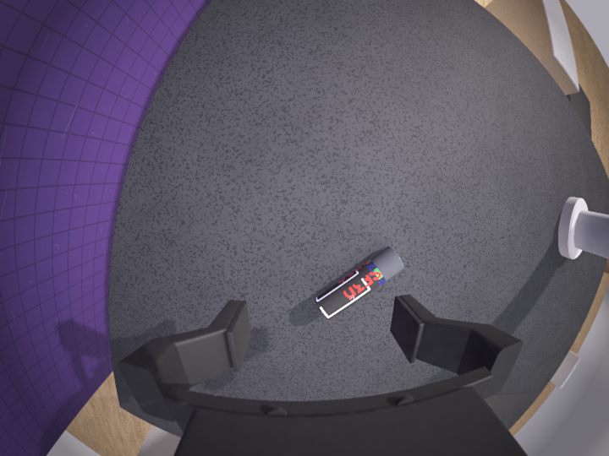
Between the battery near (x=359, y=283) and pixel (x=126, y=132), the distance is 27.5 centimeters.
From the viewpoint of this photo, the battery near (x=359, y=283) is 16.4 centimeters away.
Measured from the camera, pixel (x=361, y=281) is 16.4 centimeters away.
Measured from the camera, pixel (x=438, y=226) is 18.0 centimeters away.
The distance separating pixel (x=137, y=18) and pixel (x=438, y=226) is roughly 33.2 centimeters.
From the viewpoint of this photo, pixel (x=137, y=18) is 11.5 centimeters away.
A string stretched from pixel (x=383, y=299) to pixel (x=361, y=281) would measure 4.3 centimeters.
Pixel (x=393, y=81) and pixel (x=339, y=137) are 7.0 centimeters apart.
